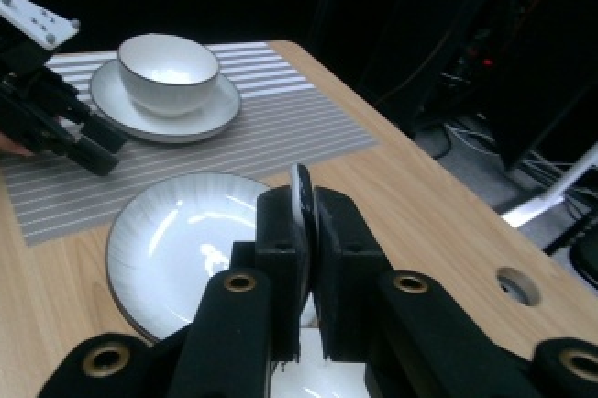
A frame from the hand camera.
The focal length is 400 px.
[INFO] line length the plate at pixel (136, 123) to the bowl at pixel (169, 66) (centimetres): 9.3
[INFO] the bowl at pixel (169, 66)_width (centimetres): 10.9
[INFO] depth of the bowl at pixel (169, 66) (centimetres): 49.7
